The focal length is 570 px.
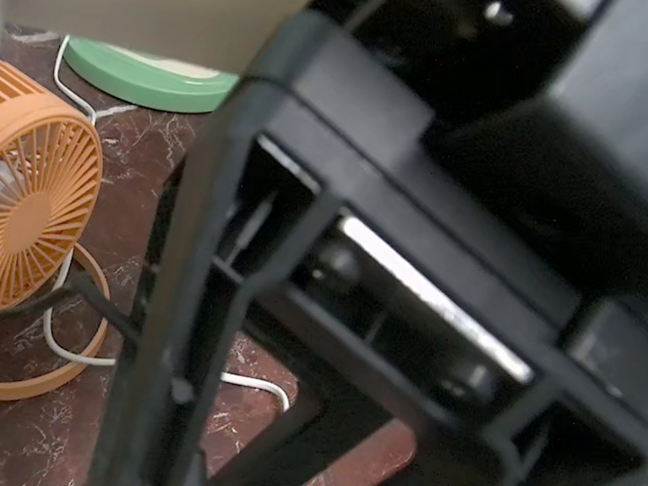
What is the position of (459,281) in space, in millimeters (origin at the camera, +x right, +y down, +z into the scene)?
(13, 4, 69)

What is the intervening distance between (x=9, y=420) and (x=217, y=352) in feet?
0.929

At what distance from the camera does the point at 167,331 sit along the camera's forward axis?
0.063 m

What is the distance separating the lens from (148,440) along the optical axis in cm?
6.6

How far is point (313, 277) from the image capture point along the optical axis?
6.8 centimetres

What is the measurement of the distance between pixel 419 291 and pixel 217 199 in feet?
0.078

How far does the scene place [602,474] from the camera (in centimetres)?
7.8

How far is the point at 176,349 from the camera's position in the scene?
6.3 cm

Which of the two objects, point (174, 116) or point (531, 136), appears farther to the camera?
point (174, 116)

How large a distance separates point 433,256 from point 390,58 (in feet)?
0.068

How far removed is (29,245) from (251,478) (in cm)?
24.5

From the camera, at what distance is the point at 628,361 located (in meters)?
0.077

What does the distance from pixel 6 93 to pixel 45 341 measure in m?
0.147

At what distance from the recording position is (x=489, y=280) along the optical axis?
0.233ft

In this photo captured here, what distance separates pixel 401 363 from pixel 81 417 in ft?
0.932

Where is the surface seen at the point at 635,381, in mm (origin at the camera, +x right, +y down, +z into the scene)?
(33, 15, 77)

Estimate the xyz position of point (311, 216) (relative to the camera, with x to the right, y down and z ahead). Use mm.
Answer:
(-2, -2, 63)

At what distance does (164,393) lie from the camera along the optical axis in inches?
2.54

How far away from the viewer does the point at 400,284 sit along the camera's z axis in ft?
0.223

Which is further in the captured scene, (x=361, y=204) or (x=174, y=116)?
(x=174, y=116)
